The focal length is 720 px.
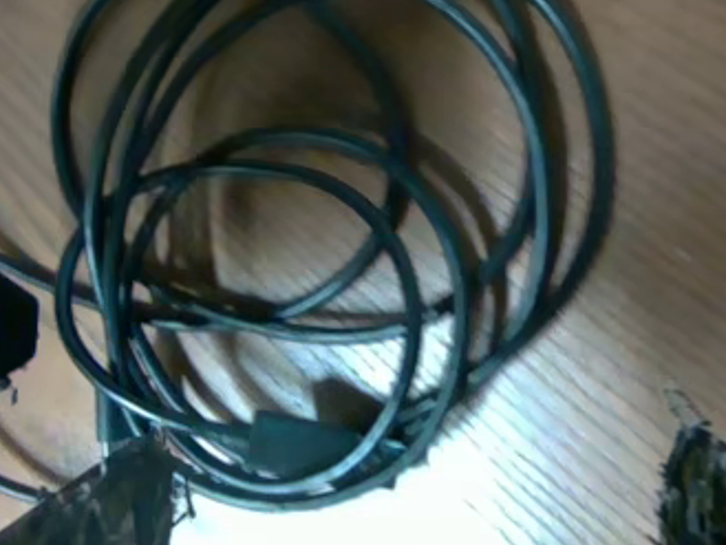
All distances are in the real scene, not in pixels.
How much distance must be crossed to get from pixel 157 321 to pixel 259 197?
0.047 m

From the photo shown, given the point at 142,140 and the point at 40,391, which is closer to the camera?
the point at 142,140

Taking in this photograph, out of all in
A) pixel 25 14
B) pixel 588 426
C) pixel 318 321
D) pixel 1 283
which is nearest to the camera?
pixel 1 283

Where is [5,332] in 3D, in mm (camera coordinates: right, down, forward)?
(-75, 12, 155)

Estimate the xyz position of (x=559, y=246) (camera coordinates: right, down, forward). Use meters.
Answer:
(0.049, -0.007, 0.175)

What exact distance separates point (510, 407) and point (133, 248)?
11.6 cm

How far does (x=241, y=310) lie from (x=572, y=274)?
0.095m

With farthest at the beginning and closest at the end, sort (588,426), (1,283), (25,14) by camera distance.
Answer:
1. (25,14)
2. (588,426)
3. (1,283)

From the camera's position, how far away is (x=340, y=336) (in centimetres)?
19.3

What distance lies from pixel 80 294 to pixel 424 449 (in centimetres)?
12.1

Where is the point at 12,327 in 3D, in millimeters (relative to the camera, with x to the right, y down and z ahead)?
(-75, 12, 158)

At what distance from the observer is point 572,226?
174mm

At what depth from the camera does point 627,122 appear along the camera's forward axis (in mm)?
168

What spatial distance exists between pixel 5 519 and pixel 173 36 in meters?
0.168

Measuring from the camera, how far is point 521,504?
18.0cm

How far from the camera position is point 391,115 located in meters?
0.189

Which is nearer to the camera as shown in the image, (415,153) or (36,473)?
(415,153)

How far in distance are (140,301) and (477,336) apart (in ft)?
0.334

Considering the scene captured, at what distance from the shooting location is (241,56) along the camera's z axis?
0.685ft

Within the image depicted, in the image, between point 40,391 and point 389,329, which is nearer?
point 389,329

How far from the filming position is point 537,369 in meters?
0.178

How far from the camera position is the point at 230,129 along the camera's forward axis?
211 millimetres

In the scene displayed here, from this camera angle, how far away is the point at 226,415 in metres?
0.213
